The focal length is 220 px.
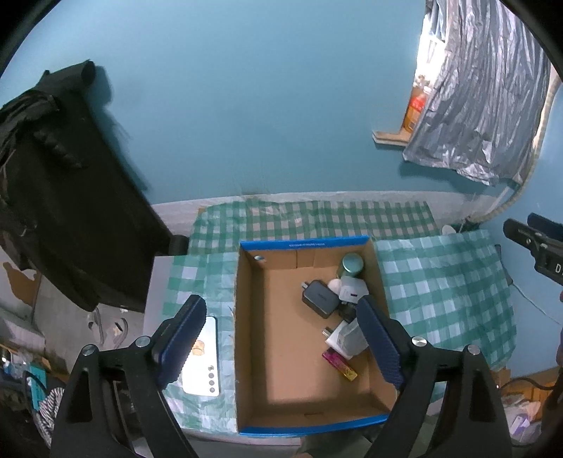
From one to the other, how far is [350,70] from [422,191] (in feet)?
2.38

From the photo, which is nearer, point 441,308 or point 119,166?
point 441,308

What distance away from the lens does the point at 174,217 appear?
1067mm

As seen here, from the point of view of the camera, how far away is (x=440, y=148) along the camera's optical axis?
2.067ft

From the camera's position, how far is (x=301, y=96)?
1.857ft

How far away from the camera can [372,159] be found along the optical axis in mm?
776

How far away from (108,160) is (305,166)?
81.5 centimetres

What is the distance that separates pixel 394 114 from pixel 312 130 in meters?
0.31

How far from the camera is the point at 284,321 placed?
39.5cm

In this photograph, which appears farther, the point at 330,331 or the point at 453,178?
the point at 453,178

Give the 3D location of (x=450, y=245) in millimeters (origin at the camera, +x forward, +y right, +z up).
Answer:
(454, 463, -23)

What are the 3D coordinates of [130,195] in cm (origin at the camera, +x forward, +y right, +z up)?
(79.0, -67.6, 18.6)

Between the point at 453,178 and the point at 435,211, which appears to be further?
the point at 435,211

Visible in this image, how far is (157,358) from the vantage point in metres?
0.07

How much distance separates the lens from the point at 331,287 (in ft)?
1.31

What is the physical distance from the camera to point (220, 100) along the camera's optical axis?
564 mm

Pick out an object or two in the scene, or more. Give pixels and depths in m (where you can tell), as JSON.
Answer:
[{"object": "dark grey charger block", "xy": [320, 299], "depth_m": 0.377}, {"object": "white plug", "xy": [343, 338], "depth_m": 0.310}, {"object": "phone", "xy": [203, 359], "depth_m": 0.353}, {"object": "small pink-yellow packet", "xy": [340, 363], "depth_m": 0.334}, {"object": "open cardboard box", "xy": [246, 316]}, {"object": "teal-lidded round jar", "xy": [350, 265], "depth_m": 0.380}]

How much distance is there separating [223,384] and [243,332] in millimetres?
131
